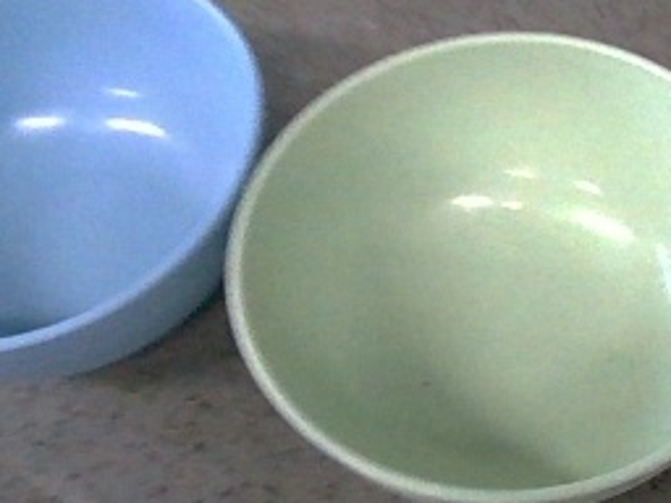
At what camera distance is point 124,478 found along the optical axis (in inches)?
11.51

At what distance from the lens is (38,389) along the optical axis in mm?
313

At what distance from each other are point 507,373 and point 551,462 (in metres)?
0.030

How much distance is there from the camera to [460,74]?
0.291 metres

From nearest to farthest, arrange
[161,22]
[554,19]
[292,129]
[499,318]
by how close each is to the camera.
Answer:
[292,129] < [499,318] < [161,22] < [554,19]

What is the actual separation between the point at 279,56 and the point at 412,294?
114 mm

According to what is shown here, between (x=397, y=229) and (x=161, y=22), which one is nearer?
(x=397, y=229)

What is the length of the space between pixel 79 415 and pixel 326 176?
100 millimetres

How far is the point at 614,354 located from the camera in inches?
11.26

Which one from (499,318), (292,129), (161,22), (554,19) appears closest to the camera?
(292,129)

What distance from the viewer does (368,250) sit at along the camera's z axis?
0.298 meters

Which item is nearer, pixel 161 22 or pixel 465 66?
pixel 465 66

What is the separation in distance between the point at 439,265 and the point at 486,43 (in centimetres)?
6.6

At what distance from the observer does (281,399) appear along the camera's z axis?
0.770ft

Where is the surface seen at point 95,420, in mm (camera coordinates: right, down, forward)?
(-68, 49, 304)

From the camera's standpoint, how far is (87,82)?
1.149ft

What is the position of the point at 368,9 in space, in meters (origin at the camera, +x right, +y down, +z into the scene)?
(0.012, -0.086, 0.381)

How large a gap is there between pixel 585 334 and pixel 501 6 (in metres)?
0.136

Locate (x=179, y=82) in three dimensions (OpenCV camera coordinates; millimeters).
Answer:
(-47, -52, 334)

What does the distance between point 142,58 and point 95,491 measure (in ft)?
0.443

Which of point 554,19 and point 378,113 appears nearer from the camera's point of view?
point 378,113

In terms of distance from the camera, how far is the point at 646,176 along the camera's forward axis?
0.933 ft

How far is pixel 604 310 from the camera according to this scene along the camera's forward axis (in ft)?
0.969
